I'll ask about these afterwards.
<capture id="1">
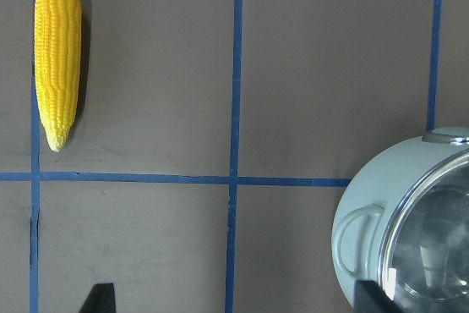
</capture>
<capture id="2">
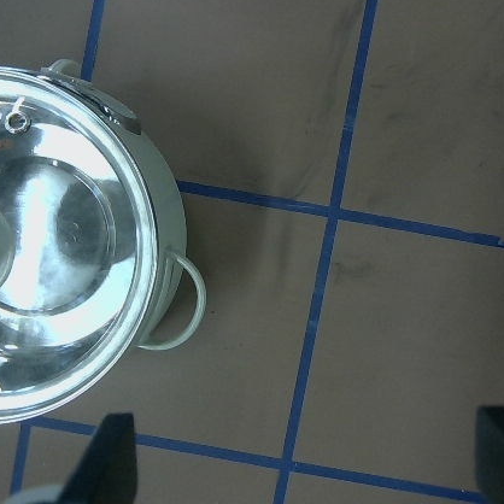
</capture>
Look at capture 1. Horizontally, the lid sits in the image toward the right.
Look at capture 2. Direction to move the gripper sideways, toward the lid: left.
